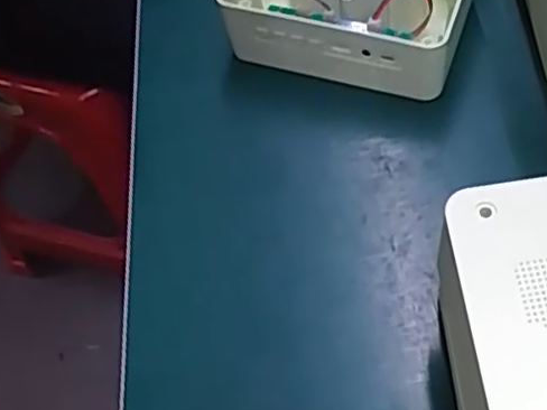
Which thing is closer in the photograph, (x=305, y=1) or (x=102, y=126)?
(x=305, y=1)

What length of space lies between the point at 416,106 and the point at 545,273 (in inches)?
8.12

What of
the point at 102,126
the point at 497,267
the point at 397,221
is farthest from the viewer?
the point at 102,126

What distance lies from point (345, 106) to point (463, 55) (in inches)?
3.32

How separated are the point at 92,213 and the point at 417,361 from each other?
82.3 centimetres

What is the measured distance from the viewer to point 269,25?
0.44 metres

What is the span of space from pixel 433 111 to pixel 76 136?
1.983ft

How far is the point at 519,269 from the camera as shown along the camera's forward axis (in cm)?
26.0

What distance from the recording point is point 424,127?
0.43m

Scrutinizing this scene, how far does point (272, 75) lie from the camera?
47.2 centimetres

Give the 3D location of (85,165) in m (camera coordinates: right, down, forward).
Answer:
(-0.241, -0.052, 1.006)

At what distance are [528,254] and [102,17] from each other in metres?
0.63

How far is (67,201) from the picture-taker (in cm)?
111.3

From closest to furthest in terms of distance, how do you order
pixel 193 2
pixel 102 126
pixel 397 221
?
pixel 397 221, pixel 193 2, pixel 102 126

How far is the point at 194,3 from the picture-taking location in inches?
20.28

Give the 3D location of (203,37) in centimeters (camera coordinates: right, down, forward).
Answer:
(-4.4, -10.9, 49.0)

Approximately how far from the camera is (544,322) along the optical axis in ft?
0.81

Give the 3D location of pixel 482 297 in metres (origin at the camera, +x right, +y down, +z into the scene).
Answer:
(0.076, 0.034, 0.258)

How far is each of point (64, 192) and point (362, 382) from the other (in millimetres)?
821

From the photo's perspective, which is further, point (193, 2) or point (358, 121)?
point (193, 2)

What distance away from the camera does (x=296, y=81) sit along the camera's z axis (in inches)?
18.30

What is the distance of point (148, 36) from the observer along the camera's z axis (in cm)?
49.9
